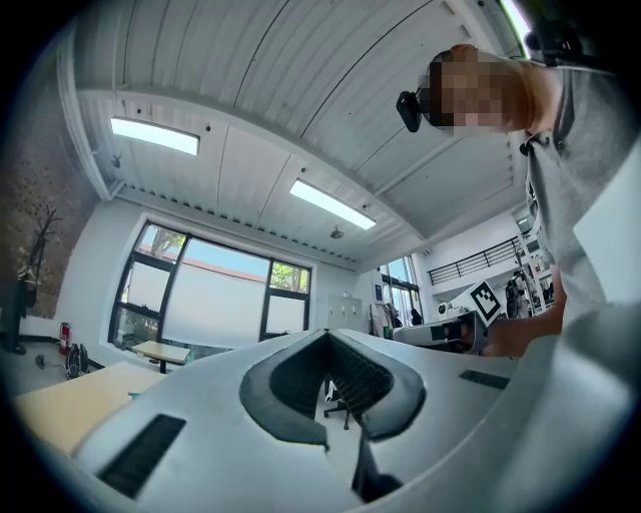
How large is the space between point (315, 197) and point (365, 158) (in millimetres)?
722

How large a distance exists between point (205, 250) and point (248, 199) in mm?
1360

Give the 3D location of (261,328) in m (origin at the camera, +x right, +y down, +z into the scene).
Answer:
(-1.125, 1.291, 2.467)

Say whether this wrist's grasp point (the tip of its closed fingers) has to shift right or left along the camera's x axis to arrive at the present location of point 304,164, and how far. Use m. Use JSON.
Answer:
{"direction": "left", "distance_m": 0.229}

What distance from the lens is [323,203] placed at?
5.445 ft

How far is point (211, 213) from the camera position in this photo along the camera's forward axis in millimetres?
2248

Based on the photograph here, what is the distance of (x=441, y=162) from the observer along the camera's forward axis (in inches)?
53.95

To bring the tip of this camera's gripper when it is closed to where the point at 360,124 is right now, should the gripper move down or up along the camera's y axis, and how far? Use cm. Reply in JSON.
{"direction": "up", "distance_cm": 131.5}

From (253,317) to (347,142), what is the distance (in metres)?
2.973

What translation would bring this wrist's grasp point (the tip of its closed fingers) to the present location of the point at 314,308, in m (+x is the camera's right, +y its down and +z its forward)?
(-0.199, 0.997, 2.878)

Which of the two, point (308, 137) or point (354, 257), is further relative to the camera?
point (354, 257)

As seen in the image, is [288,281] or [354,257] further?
[354,257]

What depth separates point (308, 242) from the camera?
3.150 metres

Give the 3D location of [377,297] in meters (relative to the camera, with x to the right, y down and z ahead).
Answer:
(1.525, 1.172, 4.172)

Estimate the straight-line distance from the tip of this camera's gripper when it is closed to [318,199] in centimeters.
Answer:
164.2

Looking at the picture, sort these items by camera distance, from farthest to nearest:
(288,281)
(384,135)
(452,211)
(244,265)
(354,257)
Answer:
1. (354,257)
2. (288,281)
3. (244,265)
4. (452,211)
5. (384,135)

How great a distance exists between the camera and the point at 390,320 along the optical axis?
343.9 centimetres

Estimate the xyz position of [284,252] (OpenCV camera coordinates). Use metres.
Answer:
(-0.801, -0.075, 3.015)

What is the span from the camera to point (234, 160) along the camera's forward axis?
1443 mm

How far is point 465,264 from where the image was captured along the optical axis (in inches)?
234.63

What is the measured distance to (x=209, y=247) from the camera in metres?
2.454

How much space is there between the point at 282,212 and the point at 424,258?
8634 mm

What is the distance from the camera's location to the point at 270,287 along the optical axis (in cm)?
287.5

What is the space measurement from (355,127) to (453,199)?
186.7 centimetres

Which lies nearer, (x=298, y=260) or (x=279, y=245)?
(x=279, y=245)

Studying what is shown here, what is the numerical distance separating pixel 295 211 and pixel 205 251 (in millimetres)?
1858

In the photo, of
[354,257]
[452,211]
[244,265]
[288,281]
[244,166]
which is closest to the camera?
[244,166]
